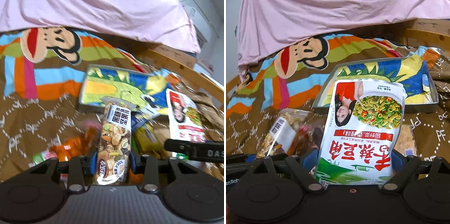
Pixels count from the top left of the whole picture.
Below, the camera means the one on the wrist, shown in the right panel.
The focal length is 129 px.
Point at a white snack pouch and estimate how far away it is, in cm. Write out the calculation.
Pixel: (364, 123)
Edge pixels: (325, 127), (396, 140)
Size in pixels = sqrt((396 - 325)^2 + (140 - 127)^2) = 72 px
Real size: about 7.4 cm
Distance from the camera = focal length * real size / size in pixels = 129 * 7.4 / 72 = 13.3 cm
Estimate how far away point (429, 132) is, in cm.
23.0
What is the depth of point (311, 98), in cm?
43.4
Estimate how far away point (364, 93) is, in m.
0.137
